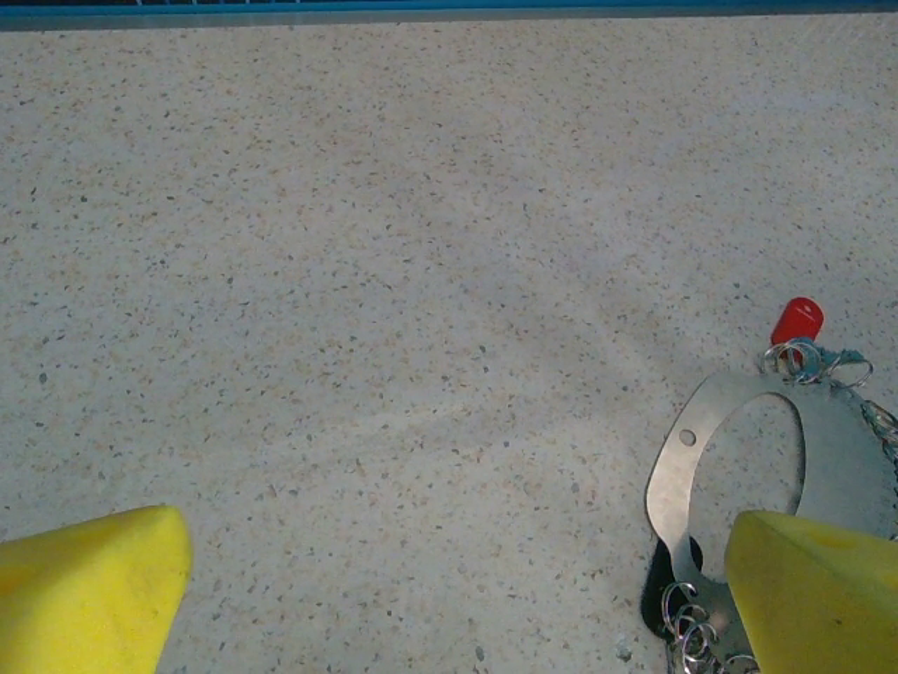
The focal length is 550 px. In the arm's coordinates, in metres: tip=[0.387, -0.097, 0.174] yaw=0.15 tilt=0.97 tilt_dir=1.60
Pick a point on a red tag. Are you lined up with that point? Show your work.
Red tag: at (799, 320)
Spot straight below the gripper: (396, 590)
Gap right in the picture: about 0.232 m
Gap up in the picture: about 0.150 m
Picture right, in the arm's axes = (cos(yaw), sin(yaw)) = (cos(0.15), sin(0.15)) = (0.989, 0.149)
Picture up, in the arm's axes = (-sin(yaw), cos(yaw)) = (-0.149, 0.989)
Move = gap right * picture right + gap up * picture up = 0.232 * (0.989, 0.149) + 0.150 * (-0.149, 0.989) = (0.207, 0.183) m
Goal = tip + move = (0.387, -0.097) + (0.207, 0.183) = (0.594, 0.086) m
Length of the move = sqrt(0.207^2 + 0.183^2) = 0.276 m
Lined up (within 0.02 m)? 0.276 >= 0.02, so no
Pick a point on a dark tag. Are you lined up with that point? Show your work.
Dark tag: at (660, 591)
Spot straight below the gripper: (396, 590)
Gap right in the picture: about 0.121 m
Gap up in the picture: about 0.002 m
Picture right, in the arm's axes = (cos(yaw), sin(yaw)) = (cos(0.15), sin(0.15)) = (0.989, 0.149)
Picture up, in the arm's axes = (-sin(yaw), cos(yaw)) = (-0.149, 0.989)
Move = gap right * picture right + gap up * picture up = 0.121 * (0.989, 0.149) + 0.002 * (-0.149, 0.989) = (0.119, 0.020) m
Goal = tip + move = (0.387, -0.097) + (0.119, 0.020) = (0.506, -0.077) m
Length of the move = sqrt(0.119^2 + 0.020^2) = 0.121 m
Lined up (within 0.02 m)? 0.121 >= 0.02, so no
